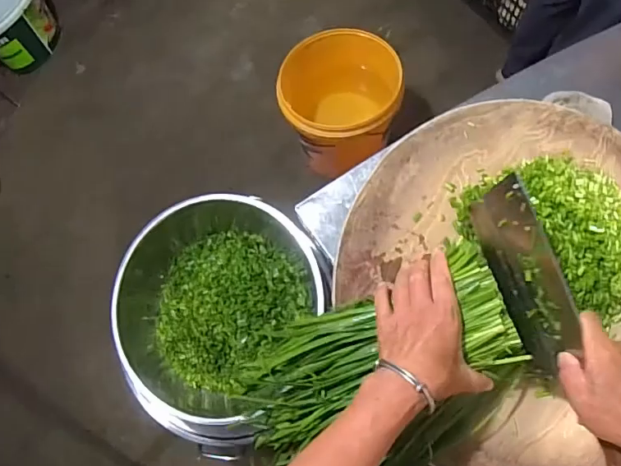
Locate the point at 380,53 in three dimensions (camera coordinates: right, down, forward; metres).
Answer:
(0.149, -0.442, 1.187)

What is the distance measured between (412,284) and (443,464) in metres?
0.197

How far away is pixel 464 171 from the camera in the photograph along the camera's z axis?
56.4 centimetres

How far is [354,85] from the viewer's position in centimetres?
129.5

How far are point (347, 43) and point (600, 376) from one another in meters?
1.025

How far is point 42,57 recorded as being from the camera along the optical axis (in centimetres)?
160.4

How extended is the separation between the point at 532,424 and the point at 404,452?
148 millimetres

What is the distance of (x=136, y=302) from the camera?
3.114 feet

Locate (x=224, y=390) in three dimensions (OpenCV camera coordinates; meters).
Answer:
(-0.167, 0.278, 0.896)

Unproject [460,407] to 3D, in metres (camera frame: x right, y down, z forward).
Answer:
(0.151, 0.180, 0.484)

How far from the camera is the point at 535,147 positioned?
22.07 inches

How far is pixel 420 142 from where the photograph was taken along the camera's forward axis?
22.70 inches

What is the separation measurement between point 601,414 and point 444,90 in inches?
54.01

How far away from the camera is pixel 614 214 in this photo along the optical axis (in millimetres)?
499

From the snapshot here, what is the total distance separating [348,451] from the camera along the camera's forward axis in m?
0.360

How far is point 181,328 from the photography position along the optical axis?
91.4 cm
